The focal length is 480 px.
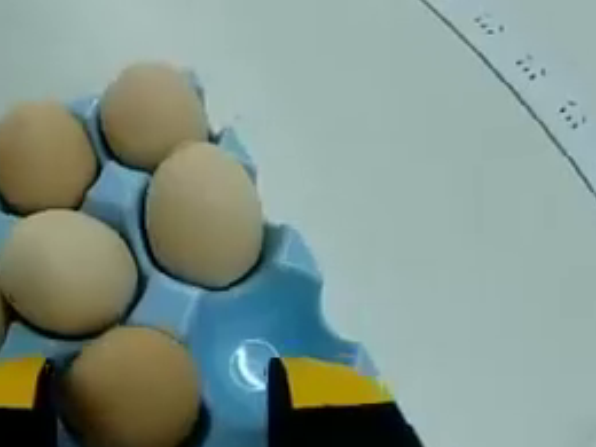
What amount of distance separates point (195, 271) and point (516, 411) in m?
0.15

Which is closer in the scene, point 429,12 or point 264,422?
point 264,422

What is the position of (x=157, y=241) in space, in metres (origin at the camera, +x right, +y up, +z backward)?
(-0.045, -0.006, -0.150)

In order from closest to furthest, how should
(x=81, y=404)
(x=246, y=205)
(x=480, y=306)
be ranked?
(x=81, y=404) → (x=246, y=205) → (x=480, y=306)

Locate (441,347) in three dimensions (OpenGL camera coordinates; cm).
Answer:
(6.1, -5.2, -19.0)

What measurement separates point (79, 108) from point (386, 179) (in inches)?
5.46

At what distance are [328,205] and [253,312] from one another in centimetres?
7.1

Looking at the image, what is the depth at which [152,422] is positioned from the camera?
11.5 centimetres

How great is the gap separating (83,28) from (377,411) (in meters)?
0.25

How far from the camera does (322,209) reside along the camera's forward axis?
20.9 cm

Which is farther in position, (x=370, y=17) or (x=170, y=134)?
(x=370, y=17)

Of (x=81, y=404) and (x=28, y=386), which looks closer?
(x=28, y=386)

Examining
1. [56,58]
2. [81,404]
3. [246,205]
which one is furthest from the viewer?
[56,58]

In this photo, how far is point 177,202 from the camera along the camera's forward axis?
14.8 centimetres

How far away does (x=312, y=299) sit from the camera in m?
0.16

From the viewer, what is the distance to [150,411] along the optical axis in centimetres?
11.5

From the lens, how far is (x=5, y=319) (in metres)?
0.13

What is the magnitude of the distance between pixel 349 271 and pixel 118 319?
9.7 cm

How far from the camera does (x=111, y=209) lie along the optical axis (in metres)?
0.15

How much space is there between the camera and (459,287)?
20.3 cm

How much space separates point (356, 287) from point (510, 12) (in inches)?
9.64

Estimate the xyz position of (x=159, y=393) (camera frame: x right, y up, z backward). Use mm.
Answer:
(-33, -45, -117)

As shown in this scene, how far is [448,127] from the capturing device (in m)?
0.24
